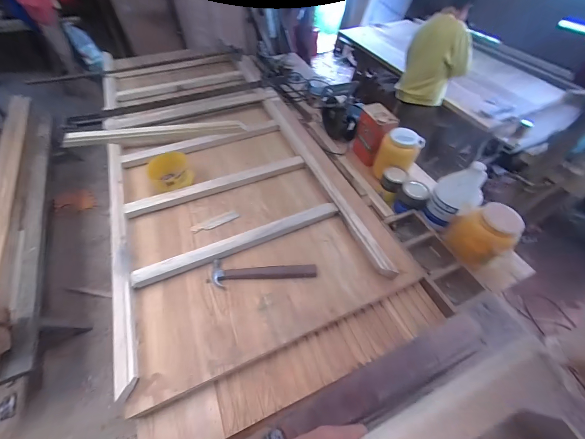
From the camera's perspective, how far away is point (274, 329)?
72.0 centimetres

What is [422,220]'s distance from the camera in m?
1.02

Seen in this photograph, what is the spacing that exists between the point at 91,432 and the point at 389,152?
2.15 metres

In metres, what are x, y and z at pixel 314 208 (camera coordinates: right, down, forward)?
(0.082, -0.039, 0.943)

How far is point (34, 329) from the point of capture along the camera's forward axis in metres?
1.36

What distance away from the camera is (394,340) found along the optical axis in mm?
758

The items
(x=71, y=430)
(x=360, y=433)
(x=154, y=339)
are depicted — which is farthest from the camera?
(x=71, y=430)

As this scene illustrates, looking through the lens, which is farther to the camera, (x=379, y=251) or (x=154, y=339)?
(x=379, y=251)

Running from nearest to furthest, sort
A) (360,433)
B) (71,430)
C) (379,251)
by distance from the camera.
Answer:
1. (360,433)
2. (379,251)
3. (71,430)

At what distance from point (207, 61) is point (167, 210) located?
4.163 ft

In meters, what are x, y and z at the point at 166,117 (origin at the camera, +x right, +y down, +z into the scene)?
(-0.648, -0.528, 1.317)

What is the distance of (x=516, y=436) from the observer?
4.298 feet

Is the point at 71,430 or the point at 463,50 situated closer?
the point at 71,430

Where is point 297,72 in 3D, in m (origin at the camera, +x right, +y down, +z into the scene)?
(0.034, -1.054, 1.826)

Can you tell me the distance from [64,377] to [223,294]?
1.57 metres

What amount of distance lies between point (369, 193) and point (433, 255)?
1.173 feet

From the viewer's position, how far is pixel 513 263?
93.5 centimetres

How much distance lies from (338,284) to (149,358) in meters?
0.57

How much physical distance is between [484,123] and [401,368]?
2.13 m

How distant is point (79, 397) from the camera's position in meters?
1.49

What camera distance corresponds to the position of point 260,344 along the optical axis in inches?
27.54

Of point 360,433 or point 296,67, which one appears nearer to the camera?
point 360,433

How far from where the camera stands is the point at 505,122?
2.08 meters
